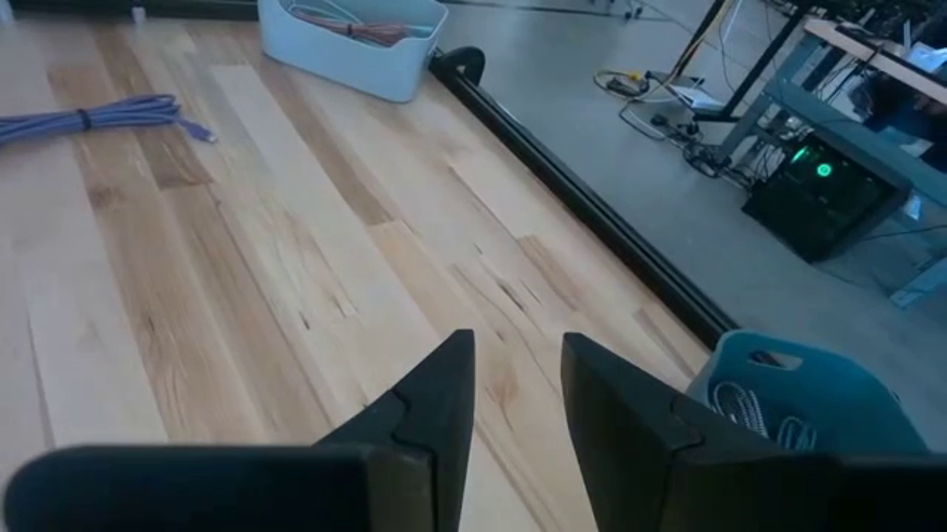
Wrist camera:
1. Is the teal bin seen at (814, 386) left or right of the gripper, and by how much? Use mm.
252 millimetres right
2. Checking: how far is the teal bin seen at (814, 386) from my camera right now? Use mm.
372 millimetres
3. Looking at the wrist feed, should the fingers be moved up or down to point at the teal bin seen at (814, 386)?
Down
